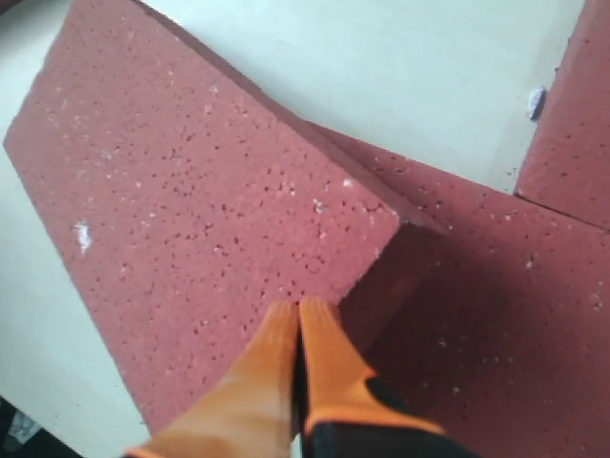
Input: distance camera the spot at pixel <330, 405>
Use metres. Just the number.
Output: 0.072
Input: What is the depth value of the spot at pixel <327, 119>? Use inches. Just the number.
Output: 11.0
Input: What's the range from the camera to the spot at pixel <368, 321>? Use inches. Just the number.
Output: 6.5
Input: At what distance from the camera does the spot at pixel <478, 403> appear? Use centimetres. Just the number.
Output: 20.3
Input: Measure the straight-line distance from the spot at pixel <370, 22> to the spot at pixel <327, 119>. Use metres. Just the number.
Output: 0.061
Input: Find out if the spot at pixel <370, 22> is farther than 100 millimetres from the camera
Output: Yes.
